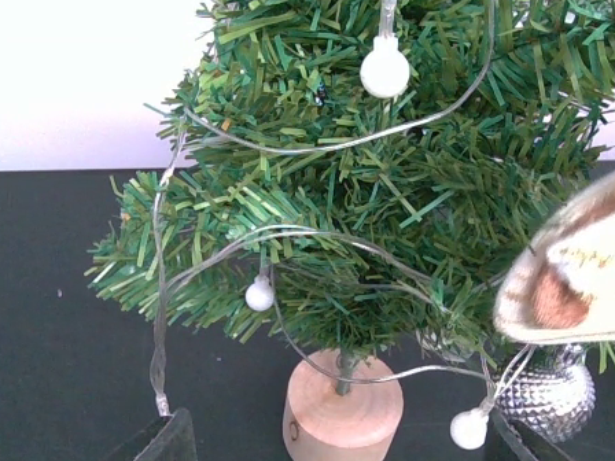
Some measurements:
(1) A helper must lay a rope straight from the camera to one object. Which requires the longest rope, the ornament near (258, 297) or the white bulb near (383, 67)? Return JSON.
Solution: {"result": "the ornament"}
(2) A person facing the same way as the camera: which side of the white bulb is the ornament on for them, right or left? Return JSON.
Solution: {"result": "left"}
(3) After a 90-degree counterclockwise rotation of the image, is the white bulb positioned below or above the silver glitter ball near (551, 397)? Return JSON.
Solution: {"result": "below"}
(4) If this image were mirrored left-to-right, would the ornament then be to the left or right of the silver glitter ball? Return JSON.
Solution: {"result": "right"}
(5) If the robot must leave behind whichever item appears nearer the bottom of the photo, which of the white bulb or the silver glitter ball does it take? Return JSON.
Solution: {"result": "the white bulb"}
